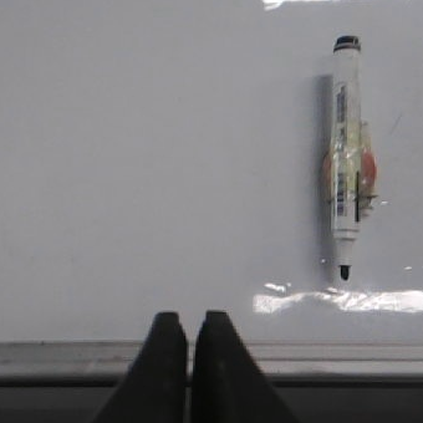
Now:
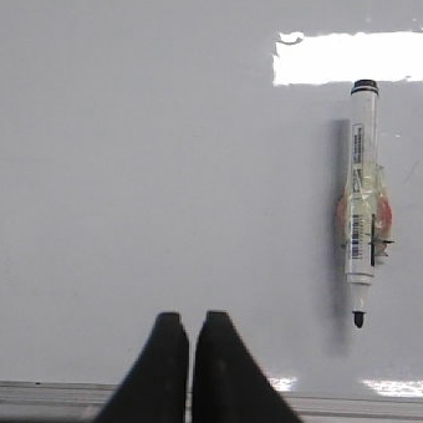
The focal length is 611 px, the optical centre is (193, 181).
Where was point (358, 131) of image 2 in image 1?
[342, 89]
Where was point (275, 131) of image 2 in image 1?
[261, 88]
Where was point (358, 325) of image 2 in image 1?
[345, 277]
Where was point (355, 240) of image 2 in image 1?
[340, 198]
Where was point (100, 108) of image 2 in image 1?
[85, 72]
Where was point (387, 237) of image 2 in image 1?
[371, 191]
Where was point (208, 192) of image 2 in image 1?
[196, 152]
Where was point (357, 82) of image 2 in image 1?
[340, 39]
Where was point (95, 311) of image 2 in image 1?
[92, 273]
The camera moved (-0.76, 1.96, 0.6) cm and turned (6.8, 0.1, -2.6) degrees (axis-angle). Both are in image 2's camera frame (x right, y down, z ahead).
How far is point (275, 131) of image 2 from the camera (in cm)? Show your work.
Match in image 1: (261, 88)
Lens distortion: small
Without the rotation = (261, 88) rotated by (-6.8, -0.1, 2.6) degrees = (262, 164)
Disparity in y = 164 - 131 = 33 px
Pixels from centre = 164 - 181 = -17 px
Depth = (focal length × move down - pixels from centre × move ahead) / disparity = (611 × 1.96 - (-17) × 0.6) / 33 = (1197.56 - (-10.2)) / 33 = 1207.76 / 33 = 36.6 cm
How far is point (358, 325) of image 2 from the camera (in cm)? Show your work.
Match in image 1: (345, 277)
Lens distortion: small
Without the rotation = (345, 277) rotated by (-6.8, -0.1, 2.6) degrees = (342, 360)
Disparity in y = 360 - 325 = 35 px
Pixels from centre = 360 - 181 = 179 px
Depth = (focal length × move down - pixels from centre × move ahead) / disparity = (611 × 1.96 - 179 × 0.6) / 35 = (1197.56 - 107.4) / 35 = 1090.16 / 35 = 31.1 cm
